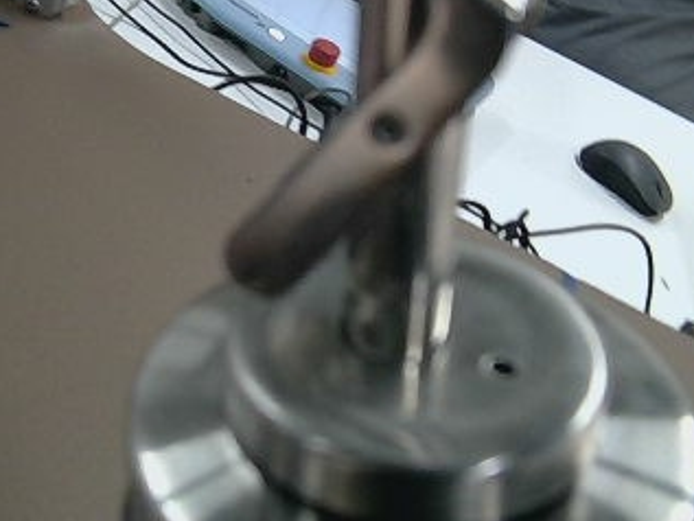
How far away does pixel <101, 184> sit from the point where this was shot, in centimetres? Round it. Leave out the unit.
53
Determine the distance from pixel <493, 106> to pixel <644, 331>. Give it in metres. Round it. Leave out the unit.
0.48
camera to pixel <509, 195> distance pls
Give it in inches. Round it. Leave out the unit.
38
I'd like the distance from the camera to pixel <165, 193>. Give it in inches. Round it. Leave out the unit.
22
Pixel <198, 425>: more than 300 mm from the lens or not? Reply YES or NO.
NO
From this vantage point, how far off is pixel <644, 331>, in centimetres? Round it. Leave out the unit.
67
